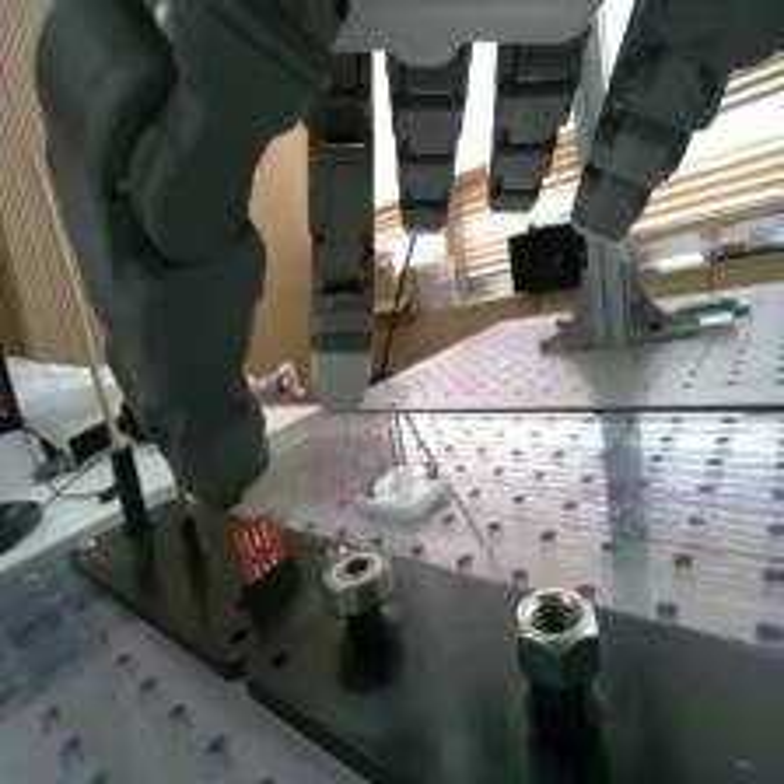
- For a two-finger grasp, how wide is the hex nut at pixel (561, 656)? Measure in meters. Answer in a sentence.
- To grasp the hex nut at pixel (561, 656), the gripper must open about 0.017 metres.
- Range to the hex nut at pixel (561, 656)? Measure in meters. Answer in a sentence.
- The hex nut at pixel (561, 656) appears at a camera distance of 0.105 metres.
